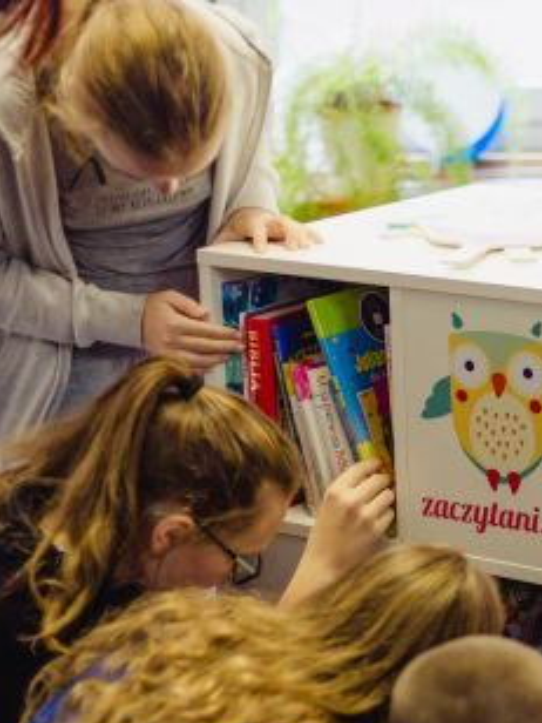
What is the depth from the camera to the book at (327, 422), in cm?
243.8
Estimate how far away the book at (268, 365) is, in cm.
242.8
